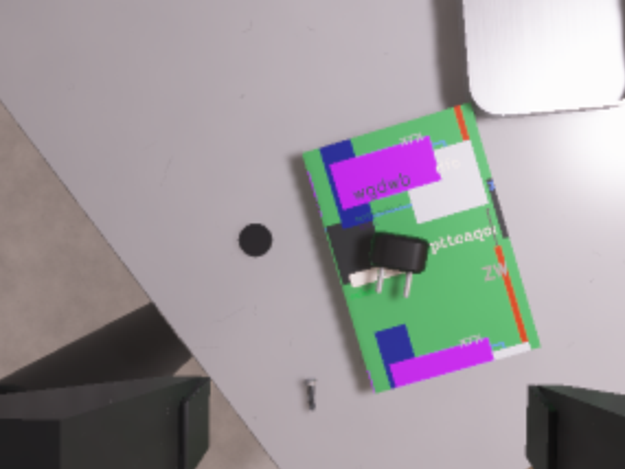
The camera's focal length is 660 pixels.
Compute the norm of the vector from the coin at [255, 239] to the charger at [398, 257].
roughly 11.2 cm
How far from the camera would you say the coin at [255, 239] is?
roughly 48.9 cm
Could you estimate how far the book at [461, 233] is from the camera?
roughly 45.5 cm
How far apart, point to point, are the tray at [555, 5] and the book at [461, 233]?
roughly 17.6 cm
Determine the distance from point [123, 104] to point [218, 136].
roughly 7.4 cm
